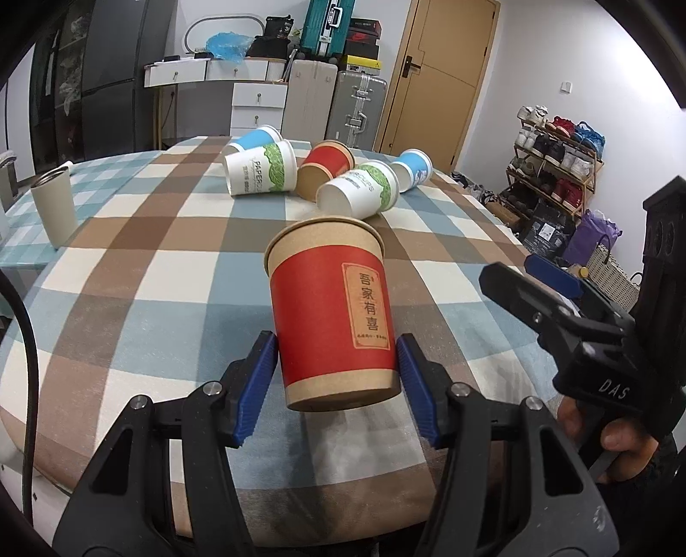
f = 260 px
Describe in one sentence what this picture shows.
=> A black gripper with blue pads holds a red and brown paper cup over a table with a checked cloth, with more paper cups lying further back and a shoe rack, suitcases and a door in the room behind.
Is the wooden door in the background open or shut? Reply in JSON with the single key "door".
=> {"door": "shut"}
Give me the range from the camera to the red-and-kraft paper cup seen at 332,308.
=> 11.8 centimetres
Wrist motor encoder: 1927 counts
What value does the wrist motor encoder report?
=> 1927 counts
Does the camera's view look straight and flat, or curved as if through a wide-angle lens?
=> Curved, like a wide-angle lens
